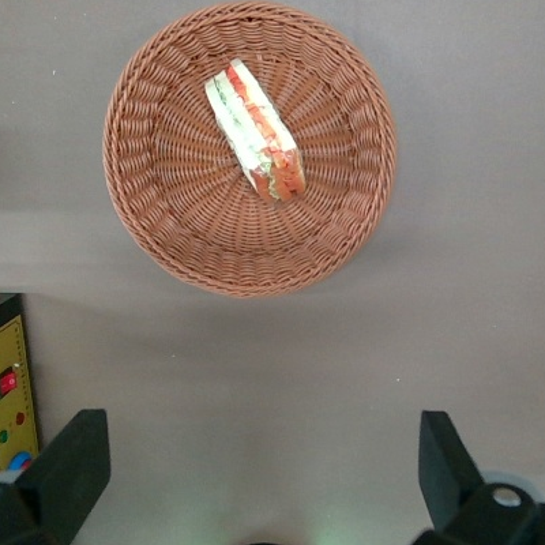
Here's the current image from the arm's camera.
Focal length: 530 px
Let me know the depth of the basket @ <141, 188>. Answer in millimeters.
557 millimeters
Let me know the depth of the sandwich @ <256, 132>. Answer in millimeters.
473 millimeters
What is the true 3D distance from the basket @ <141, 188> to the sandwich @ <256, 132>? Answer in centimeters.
16.0 centimeters
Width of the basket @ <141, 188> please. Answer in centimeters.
29.1 centimeters
